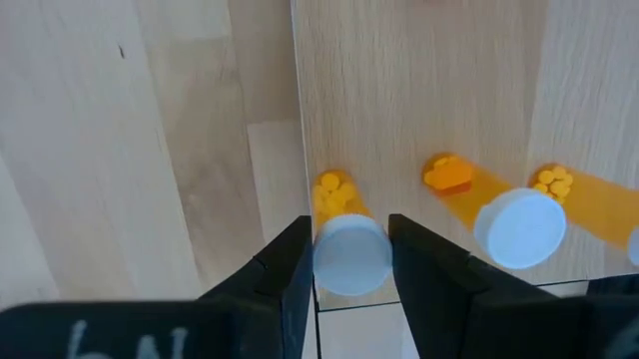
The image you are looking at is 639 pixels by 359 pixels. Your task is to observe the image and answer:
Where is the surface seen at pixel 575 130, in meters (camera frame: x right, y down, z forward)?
(0.115, -0.022, 0.143)

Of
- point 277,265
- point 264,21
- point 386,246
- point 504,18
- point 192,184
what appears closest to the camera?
point 277,265

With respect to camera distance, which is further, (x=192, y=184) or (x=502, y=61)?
(x=192, y=184)

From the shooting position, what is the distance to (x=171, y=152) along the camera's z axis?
0.605 feet

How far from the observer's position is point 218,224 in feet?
0.658

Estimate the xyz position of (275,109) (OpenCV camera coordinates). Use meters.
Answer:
(-0.024, -0.039, 0.182)

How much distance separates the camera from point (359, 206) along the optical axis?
119 millimetres

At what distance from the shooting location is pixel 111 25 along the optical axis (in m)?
0.163

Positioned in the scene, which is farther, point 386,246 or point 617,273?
point 617,273

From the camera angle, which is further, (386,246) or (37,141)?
(37,141)

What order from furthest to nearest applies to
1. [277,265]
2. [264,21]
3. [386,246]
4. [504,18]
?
[264,21], [504,18], [386,246], [277,265]

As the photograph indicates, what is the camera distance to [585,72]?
13.6cm

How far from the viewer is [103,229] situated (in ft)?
0.639

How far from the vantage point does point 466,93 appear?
0.135m

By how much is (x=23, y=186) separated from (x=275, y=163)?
0.144 m

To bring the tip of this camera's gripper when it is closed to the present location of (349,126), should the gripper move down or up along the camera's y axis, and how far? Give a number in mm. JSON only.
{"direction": "up", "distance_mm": 40}

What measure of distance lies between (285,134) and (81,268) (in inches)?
6.09

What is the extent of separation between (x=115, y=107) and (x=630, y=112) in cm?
25.3

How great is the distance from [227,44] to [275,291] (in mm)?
149

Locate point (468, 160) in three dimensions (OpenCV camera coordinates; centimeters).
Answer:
(6.7, -0.8, 14.3)

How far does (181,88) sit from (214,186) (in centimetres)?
5.8

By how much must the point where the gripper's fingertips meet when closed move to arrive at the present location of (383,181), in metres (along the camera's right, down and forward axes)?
(0.018, -0.017, 0.034)

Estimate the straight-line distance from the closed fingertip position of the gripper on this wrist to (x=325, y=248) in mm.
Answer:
16

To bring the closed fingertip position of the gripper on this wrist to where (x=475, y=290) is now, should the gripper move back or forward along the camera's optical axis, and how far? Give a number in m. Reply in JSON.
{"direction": "back", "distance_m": 0.049}

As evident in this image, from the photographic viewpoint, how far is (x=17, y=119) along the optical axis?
172 millimetres

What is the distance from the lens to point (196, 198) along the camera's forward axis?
194mm

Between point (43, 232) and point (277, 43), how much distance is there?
0.587ft
